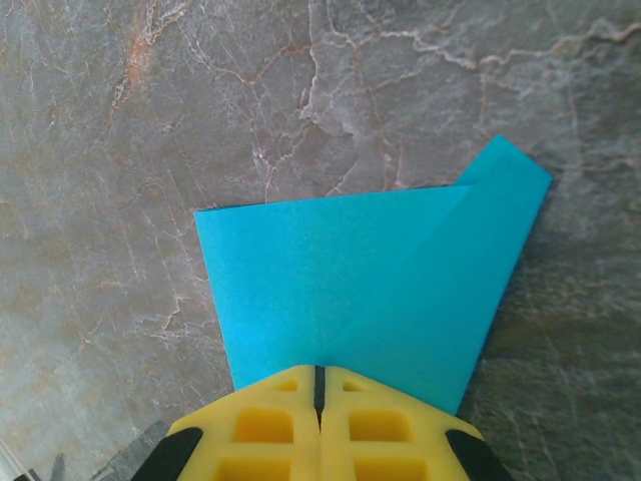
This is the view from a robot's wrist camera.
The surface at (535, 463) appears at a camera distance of 0.067 metres.
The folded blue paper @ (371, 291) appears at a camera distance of 0.077 metres.
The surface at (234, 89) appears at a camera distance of 0.088 metres.
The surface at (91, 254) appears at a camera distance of 0.162 metres.
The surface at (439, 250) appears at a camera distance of 0.067 metres.
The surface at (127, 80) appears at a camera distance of 0.113 metres.
